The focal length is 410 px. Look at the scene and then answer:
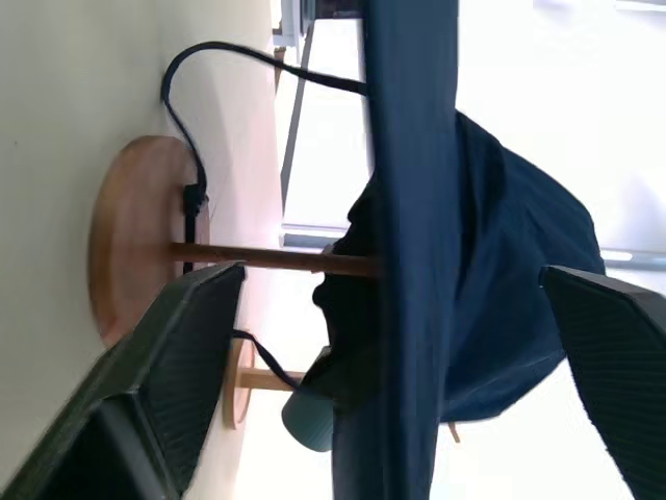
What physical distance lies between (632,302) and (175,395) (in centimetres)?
7.9

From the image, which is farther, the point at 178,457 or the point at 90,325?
the point at 90,325

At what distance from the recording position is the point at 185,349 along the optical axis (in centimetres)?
6.9

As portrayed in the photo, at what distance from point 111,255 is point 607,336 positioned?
0.17 meters

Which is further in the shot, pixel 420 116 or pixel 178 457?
pixel 420 116

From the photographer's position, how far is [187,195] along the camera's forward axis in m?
0.24

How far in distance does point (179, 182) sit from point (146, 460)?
0.637ft

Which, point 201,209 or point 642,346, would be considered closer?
point 642,346

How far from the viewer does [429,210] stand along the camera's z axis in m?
0.11

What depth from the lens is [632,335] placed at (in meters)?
0.07

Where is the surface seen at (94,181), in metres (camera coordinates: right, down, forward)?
(-0.097, -0.028, 0.169)

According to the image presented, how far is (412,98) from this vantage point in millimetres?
100

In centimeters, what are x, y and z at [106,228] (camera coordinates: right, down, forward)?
(-9.1, -0.9, 16.7)

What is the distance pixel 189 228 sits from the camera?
240 millimetres

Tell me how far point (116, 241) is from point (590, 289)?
0.542ft

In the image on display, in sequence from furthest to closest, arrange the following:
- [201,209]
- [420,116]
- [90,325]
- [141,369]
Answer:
[201,209], [90,325], [420,116], [141,369]

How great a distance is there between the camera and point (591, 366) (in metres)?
0.08

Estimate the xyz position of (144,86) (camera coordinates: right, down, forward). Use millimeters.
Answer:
(-95, -84, 211)

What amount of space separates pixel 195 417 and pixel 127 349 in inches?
0.71

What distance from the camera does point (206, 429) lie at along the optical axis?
3.07 inches

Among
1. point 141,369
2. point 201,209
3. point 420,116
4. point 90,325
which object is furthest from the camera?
point 201,209

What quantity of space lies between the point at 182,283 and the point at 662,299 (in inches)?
3.49

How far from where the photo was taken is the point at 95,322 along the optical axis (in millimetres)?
172
